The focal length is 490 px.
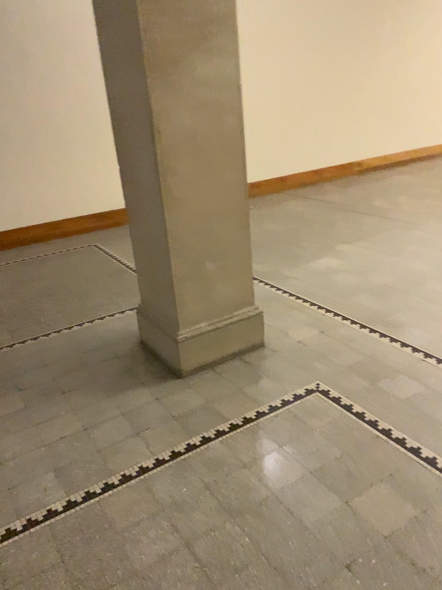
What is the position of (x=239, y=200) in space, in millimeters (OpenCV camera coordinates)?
(110, -498, 2762)

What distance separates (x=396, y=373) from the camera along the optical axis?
8.85 ft

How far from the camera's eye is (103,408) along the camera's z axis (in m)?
2.62

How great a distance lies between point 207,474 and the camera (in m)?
2.10

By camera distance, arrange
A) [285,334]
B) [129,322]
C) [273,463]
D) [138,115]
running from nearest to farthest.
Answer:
[273,463] < [138,115] < [285,334] < [129,322]

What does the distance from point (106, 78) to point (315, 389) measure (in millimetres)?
2002

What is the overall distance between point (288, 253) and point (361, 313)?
1.47 m

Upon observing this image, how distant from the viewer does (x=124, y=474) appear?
2127 mm

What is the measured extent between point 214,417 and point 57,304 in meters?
2.10

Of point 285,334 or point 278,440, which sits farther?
point 285,334

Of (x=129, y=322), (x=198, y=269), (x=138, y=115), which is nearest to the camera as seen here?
(x=138, y=115)

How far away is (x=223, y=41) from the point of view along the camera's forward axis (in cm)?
241

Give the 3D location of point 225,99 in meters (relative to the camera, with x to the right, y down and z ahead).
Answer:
(0.03, -0.97, 2.51)

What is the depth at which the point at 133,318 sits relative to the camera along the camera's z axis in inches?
145

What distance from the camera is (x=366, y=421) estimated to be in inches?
91.8

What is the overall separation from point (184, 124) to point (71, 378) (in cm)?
161

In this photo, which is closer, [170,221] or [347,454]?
[347,454]

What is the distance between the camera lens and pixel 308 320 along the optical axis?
3.37 meters

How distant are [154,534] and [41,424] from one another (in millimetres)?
998

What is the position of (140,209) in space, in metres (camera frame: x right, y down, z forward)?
(-0.44, -0.44, 2.70)

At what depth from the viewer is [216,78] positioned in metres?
2.46

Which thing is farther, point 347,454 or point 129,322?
point 129,322

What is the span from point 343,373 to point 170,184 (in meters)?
1.41
